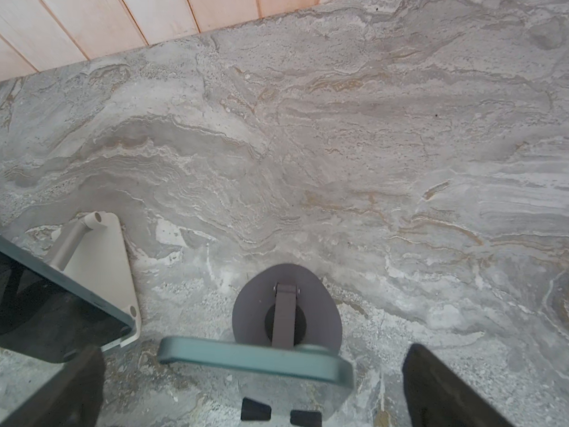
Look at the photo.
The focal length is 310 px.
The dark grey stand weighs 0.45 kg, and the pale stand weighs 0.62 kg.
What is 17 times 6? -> 17 times 6 is 102.
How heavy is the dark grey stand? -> The dark grey stand weighs 0.45 kg.
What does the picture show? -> Two flat, phone-like devices on stands sit on a grey marbled surface, seen from above with dark gripper tips at the bottom edge.
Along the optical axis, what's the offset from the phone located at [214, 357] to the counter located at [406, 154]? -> around 17.7 centimetres
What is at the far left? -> It is a dark-screened device, like a phone, on a pale stand.
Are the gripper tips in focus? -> No, they're blurry.
